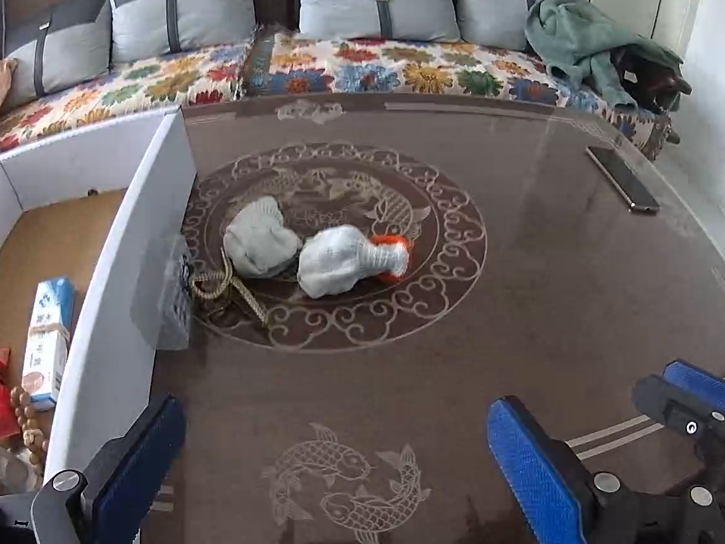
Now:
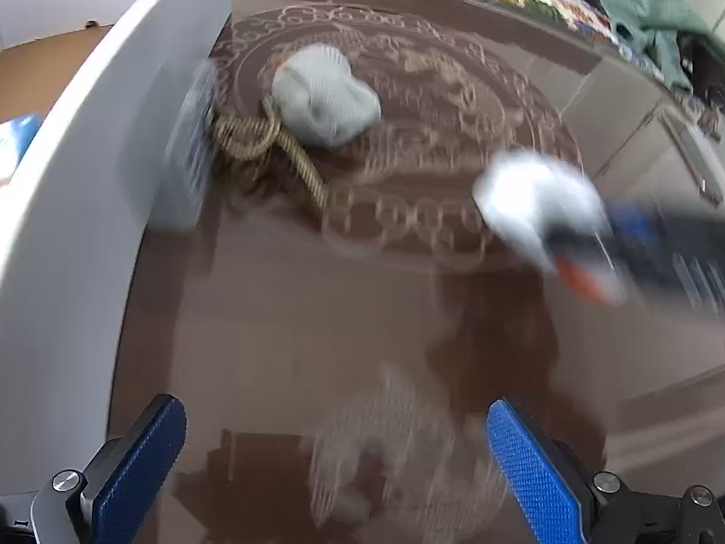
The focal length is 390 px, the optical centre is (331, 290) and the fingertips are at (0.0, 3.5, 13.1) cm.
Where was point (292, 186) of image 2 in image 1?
[248, 311]
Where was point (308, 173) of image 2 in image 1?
[253, 305]
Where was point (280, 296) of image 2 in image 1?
[245, 384]
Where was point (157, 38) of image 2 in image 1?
[143, 223]
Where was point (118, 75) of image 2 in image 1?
[122, 259]
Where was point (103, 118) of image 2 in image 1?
[118, 288]
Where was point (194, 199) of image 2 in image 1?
[183, 331]
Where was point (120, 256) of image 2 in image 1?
[142, 372]
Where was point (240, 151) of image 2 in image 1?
[208, 294]
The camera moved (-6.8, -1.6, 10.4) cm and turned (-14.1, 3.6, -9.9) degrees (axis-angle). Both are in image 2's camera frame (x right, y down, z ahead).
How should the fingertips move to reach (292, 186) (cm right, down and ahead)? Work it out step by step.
In image 1: (248, 311)
Lens distortion: small
Corrected for the turn = (248, 311) rotated by (14.1, -3.6, 9.9) degrees = (226, 197)
Parallax in x = 226 - 292 = -66 px
Pixels from centre = 226 - 331 = -105 px
Depth = (focal length * move right - pixels from centre * move ahead) / parallax = (390 * (-6.8) - (-105) * 10.4) / (-66) = (-2652 - (-1092)) / (-66) = -1560 / (-66) = 23.6 cm
Right of the camera ≈ -2.5 cm
Down from the camera ≈ -6.5 cm
Offset = (right, down, depth) - fingertips = (-2.5, -6.5, 23.6) - (0.0, 3.5, 13.1) = (-2.5, -10.0, 10.5) cm
Would closing now pinch that exact spot? no
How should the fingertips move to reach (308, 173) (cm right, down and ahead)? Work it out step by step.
In image 1: (253, 305)
Lens distortion: small
Corrected for the turn = (253, 305) rotated by (14.1, -3.6, 9.9) degrees = (232, 191)
Parallax in x = 232 - 308 = -76 px
Pixels from centre = 232 - 331 = -99 px
Depth = (focal length * move right - pixels from centre * move ahead) / parallax = (390 * (-6.8) - (-99) * 10.4) / (-76) = (-2652 - (-1029.6)) / (-76) = -1622.4 / (-76) = 21.3 cm
Right of the camera ≈ -1.3 cm
Down from the camera ≈ -6.6 cm
Offset = (right, down, depth) - fingertips = (-1.3, -6.6, 21.3) - (0.0, 3.5, 13.1) = (-1.3, -10.1, 8.2) cm
Would closing now pinch that exact spot? no
